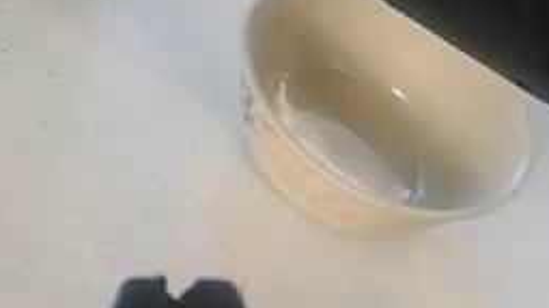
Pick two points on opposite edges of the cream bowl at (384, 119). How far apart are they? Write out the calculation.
Physical size ≈ 11.2 cm
Edges: (244, 42), (495, 206)
Apparent size = √((495 − 244)² + (206 − 42)²) = 300 px
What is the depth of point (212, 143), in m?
0.441
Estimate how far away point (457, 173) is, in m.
0.427
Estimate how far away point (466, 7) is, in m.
0.243
